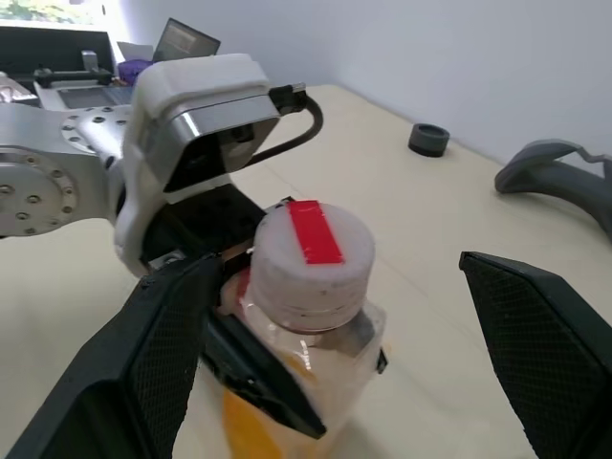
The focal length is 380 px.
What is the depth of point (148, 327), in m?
0.065
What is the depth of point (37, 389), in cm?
23.4
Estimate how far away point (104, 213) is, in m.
0.222
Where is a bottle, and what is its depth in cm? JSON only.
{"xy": [300, 298], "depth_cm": 10.8}
